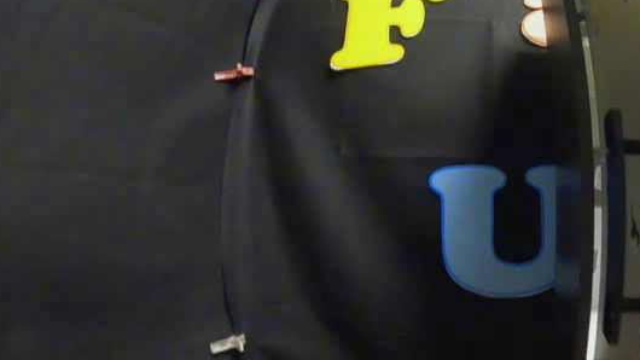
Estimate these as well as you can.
How much farther than the point at (635, 39) is the point at (558, 11) from the camera, in centimetres? Answer in JSON. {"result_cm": 22.8}
Compare the depth of the point at (580, 181) and the point at (319, 271). Which is farther? Answer in JSON. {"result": "point at (319, 271)"}
Less than 53 cm between the lens and the point at (196, 255)? Answer in JSON. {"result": false}
What's the distance from my viewpoint to the point at (518, 231), in centimetres? Answer in JSON. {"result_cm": 66.7}
Tell me if the point at (307, 289) is nearer to the camera than 160 cm. Answer in JSON. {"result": true}
What's the spatial distance between the point at (580, 181) and the point at (319, 271), in centimetres? Answer in JSON. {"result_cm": 63.6}
